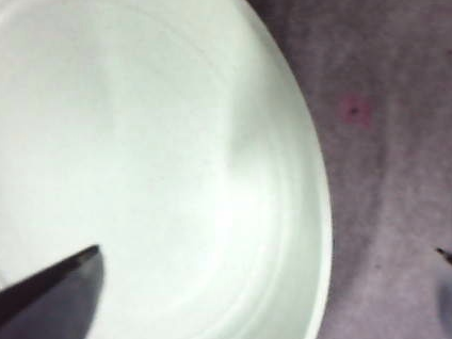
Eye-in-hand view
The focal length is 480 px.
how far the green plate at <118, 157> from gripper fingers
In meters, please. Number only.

0.09

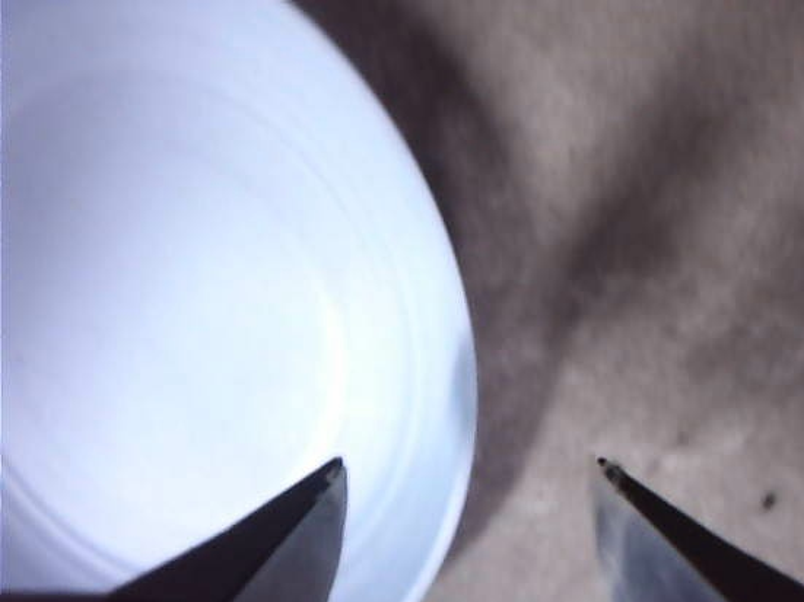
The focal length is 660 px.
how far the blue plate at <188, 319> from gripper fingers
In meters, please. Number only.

0.10

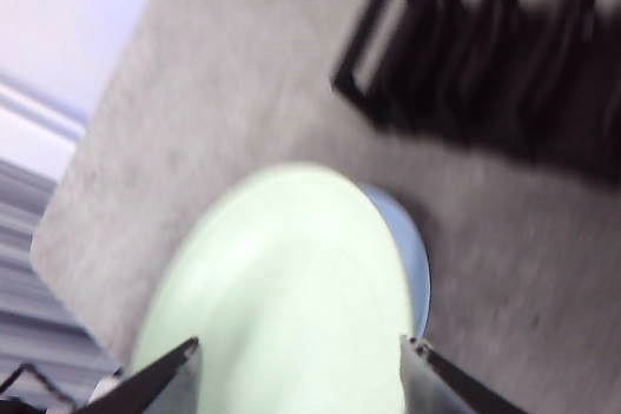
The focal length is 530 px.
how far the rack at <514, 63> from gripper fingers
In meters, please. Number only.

0.38

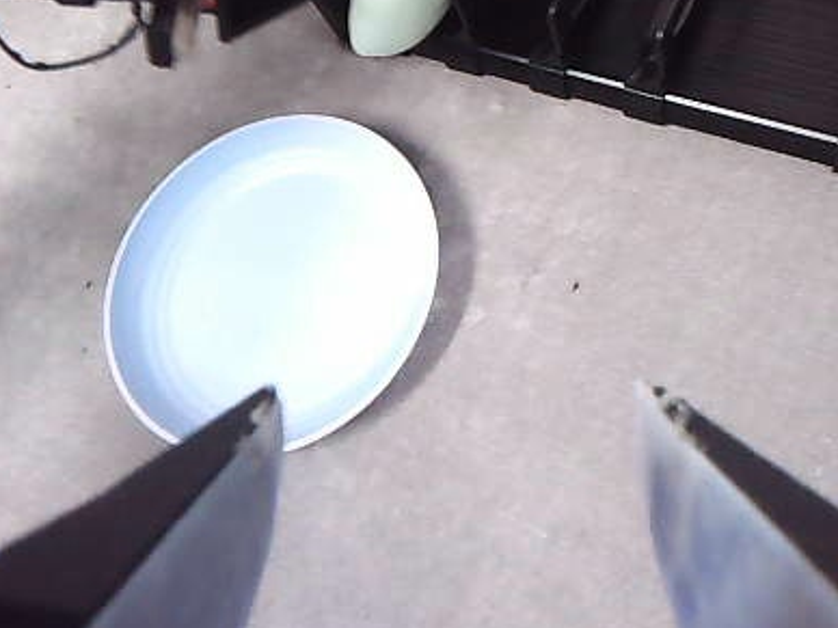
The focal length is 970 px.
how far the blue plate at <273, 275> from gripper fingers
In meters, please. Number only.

0.44

